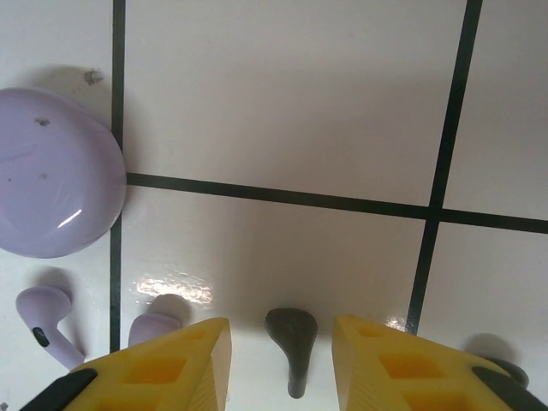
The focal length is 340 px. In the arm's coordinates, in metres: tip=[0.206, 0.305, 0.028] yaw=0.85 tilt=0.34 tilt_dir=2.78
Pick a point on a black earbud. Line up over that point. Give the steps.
Black earbud: at (292, 337)
Going straight down, the gripper lands at: (286, 309)
Gap right in the image ≈ 0.002 m
Gap up in the image ≈ -0.008 m
Image right, in the arm's axes = (cos(yaw), sin(yaw)) = (cos(0.85), sin(0.85)) = (0.660, 0.751)
Image up, in the arm's axes = (-sin(yaw), cos(yaw)) = (-0.751, 0.660)
Move = gap right × image right + gap up × image up = 0.002 × (0.660, 0.751) + (-0.008) × (-0.751, 0.660) = (0.007, -0.004) m
Goal = tip + move = (0.206, 0.305) + (0.007, -0.004) = (0.213, 0.301) m
Length of the move = √(0.007² + (-0.004)²) = 0.008 m
Lined up before the move (within 0.02 m)? 0.008 < 0.02, so yes
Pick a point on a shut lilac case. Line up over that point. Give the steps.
Shut lilac case: at (61, 174)
Going straight down, the gripper lands at: (286, 309)
Gap right in the image ≈ -0.058 m
Gap up in the image ≈ 0.045 m
Image right, in the arm's axes = (cos(yaw), sin(yaw)) = (cos(0.85), sin(0.85)) = (0.660, 0.751)
Image up, in the arm's axes = (-sin(yaw), cos(yaw)) = (-0.751, 0.660)
Move = gap right × image right + gap up × image up = -0.058 × (0.660, 0.751) + 0.045 × (-0.751, 0.660) = (-0.072, -0.014) m
Goal = tip + move = (0.206, 0.305) + (-0.072, -0.014) = (0.134, 0.291) m
Length of the move = √((-0.072)² + (-0.014)²) = 0.073 m
Lined up before the move (within 0.02 m)? 0.073 ≥ 0.02, so no
